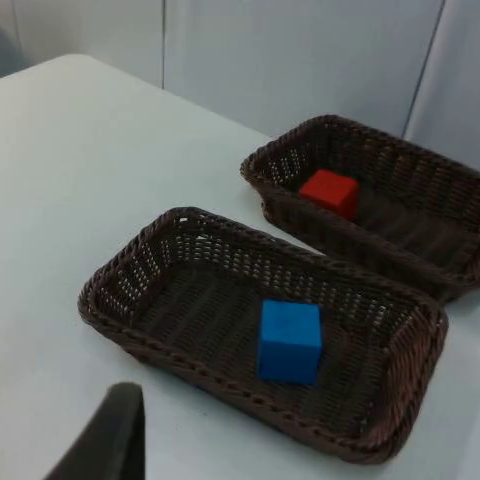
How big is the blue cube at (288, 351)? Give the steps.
Physical size ≈ 7.0 cm
Opposite edges: (285, 381), (294, 302)
Size in pixels = sqrt((294 - 285)^2 + (381 - 302)^2) = 80 px
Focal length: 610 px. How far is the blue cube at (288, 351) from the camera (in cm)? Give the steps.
Depth = focal length * physical size / size in pixels = 610 * 7.0 / 80 = 53.4 cm
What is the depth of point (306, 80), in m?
0.802
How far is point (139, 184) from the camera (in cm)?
79.1
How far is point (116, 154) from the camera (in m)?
0.847
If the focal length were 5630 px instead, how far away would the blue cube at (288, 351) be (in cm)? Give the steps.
Depth = focal length * physical size / size in pixels = 5630 * 7.0 / 80 = 492.6 cm
